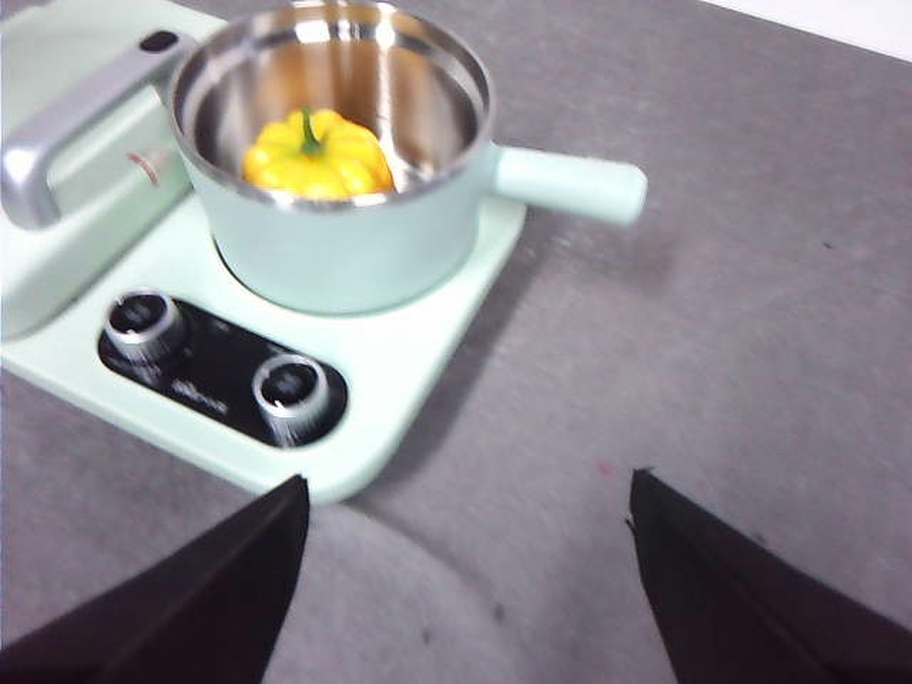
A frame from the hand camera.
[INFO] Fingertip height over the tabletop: 221 millimeters
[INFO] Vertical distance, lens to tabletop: 340 millimeters
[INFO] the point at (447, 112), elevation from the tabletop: 120 millimeters
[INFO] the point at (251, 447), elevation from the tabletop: 56 millimeters
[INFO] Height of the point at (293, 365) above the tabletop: 74 millimeters
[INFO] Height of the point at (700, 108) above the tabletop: 0 millimeters
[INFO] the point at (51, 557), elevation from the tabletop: 0 millimeters
